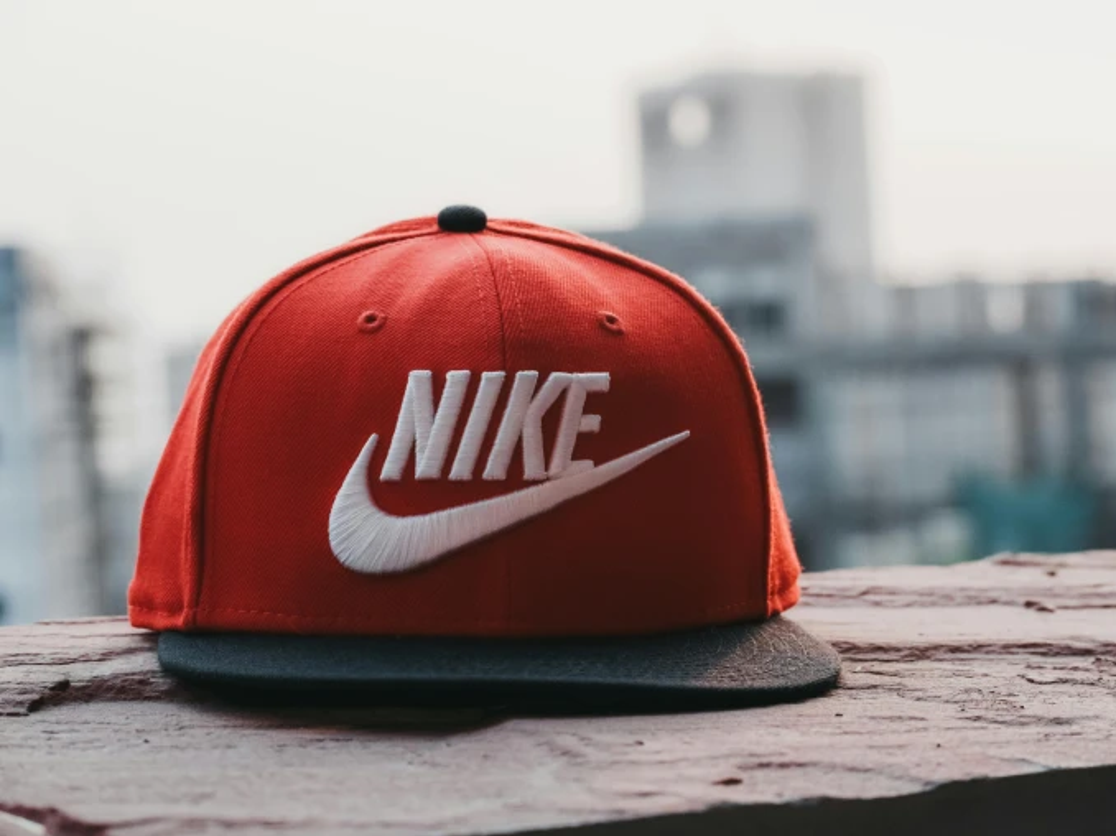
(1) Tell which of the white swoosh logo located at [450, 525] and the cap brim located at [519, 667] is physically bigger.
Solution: The cap brim
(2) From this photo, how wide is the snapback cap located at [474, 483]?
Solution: 17 centimeters
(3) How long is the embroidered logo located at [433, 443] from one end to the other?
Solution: 10 centimeters
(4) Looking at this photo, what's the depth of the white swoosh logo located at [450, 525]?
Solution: 53 centimeters
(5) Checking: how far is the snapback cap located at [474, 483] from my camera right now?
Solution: 53 centimeters
